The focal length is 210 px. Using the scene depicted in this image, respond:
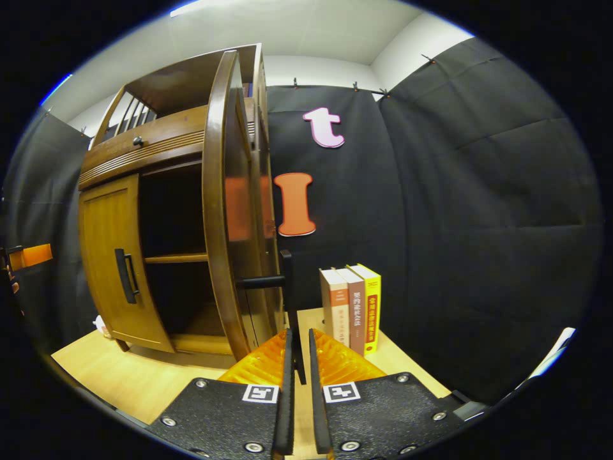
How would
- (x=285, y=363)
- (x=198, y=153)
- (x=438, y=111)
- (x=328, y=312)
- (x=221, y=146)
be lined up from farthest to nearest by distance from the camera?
(x=438, y=111), (x=328, y=312), (x=198, y=153), (x=221, y=146), (x=285, y=363)

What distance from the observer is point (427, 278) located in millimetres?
909

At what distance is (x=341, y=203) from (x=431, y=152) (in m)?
0.578

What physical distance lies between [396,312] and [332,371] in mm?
1182

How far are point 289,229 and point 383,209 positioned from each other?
1.680ft

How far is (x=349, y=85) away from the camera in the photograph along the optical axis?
3.595ft

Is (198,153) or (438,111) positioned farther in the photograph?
(438,111)

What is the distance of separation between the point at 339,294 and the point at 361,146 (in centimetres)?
93.3

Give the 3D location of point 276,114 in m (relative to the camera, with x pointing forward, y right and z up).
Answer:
(0.992, -0.161, 0.754)

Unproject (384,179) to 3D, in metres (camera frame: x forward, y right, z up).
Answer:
(1.041, 0.428, 0.313)

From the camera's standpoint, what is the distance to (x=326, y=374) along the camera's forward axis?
0.078 meters

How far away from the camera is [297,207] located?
101.8cm

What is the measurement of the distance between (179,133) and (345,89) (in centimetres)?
122.1

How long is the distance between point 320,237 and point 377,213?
33.6 cm

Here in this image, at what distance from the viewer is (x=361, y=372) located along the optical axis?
0.076 metres

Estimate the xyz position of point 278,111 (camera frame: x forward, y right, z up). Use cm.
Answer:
(99.8, -15.6, 78.1)

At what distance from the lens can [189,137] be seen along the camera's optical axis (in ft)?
1.191

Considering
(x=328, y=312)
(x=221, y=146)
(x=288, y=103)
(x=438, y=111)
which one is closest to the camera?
(x=221, y=146)

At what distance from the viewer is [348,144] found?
103.6 cm

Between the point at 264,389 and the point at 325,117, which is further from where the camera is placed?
the point at 325,117

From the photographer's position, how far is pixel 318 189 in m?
1.025

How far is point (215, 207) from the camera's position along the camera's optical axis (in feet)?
0.543

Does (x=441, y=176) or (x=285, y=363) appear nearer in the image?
(x=285, y=363)
